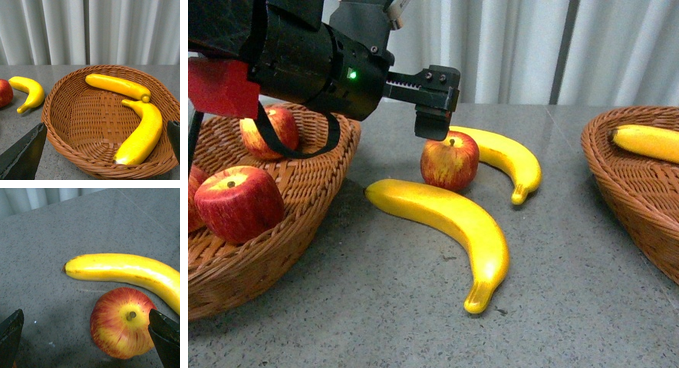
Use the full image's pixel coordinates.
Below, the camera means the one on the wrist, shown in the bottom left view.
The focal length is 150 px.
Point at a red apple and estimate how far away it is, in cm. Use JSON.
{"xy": [123, 323], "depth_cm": 13.3}
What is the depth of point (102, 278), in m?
0.216
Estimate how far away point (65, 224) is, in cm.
30.9
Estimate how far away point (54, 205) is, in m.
0.350
